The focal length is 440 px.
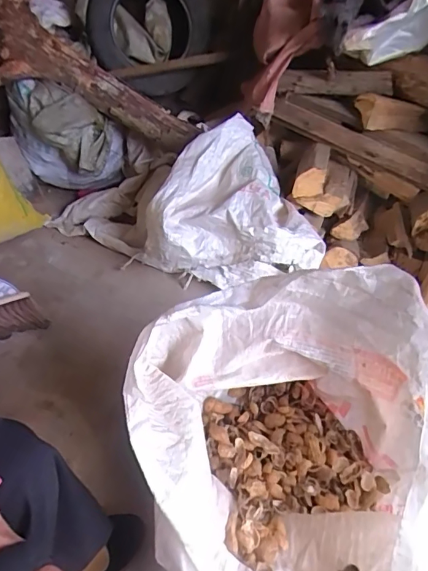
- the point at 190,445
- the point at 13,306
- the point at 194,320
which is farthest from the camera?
the point at 13,306

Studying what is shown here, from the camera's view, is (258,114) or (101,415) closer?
(101,415)

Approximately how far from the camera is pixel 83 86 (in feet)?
4.051

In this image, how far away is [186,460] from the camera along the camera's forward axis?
399mm

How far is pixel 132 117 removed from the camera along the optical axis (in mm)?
1233

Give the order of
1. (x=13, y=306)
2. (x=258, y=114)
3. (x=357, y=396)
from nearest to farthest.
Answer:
(x=357, y=396) → (x=13, y=306) → (x=258, y=114)

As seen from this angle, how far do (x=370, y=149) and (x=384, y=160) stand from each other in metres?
0.044

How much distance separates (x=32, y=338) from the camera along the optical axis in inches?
36.26

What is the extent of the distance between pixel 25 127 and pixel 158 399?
3.802 ft

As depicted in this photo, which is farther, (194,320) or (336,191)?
(336,191)

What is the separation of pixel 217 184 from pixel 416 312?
0.716 m

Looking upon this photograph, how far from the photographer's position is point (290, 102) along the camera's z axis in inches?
45.45

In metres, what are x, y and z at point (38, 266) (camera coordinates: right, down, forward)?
(-0.447, -0.049, 1.116)

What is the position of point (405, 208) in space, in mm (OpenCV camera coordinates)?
(483, -194, 1118)

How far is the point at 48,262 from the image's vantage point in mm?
1138

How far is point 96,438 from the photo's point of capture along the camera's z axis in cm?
75.3

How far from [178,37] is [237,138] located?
628mm

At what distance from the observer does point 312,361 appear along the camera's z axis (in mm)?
469

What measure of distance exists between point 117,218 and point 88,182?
7.54 inches

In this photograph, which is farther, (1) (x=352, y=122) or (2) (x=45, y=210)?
(2) (x=45, y=210)

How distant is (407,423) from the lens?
509 mm

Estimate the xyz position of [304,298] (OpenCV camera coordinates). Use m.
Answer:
(0.093, 0.013, 0.460)

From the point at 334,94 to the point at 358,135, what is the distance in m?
0.114
